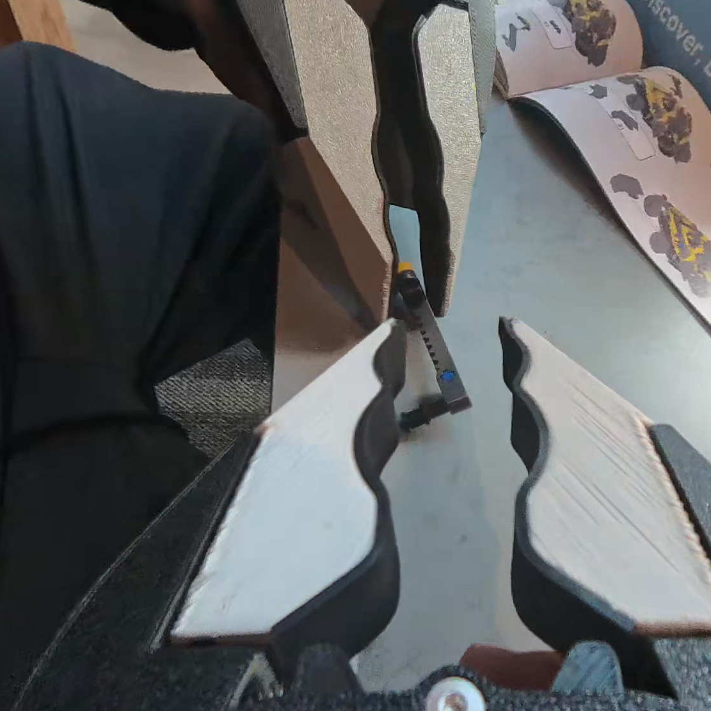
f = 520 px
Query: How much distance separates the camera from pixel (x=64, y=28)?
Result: 992 millimetres
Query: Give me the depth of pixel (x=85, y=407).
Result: 289 millimetres
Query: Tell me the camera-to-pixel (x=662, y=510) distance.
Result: 70 millimetres
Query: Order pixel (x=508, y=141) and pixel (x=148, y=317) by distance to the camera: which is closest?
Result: pixel (x=508, y=141)
